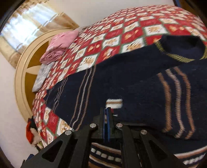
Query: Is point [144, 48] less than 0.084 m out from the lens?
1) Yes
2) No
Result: 2) No
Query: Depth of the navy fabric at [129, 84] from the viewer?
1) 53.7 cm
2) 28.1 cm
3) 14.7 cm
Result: 3) 14.7 cm
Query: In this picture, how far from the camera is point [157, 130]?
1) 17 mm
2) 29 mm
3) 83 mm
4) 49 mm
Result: 3) 83 mm
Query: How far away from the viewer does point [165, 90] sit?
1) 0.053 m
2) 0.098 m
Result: 2) 0.098 m
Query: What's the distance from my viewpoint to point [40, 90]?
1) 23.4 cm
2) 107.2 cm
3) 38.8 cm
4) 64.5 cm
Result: 4) 64.5 cm
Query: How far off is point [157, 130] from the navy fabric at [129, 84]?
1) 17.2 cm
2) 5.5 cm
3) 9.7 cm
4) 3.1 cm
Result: 3) 9.7 cm
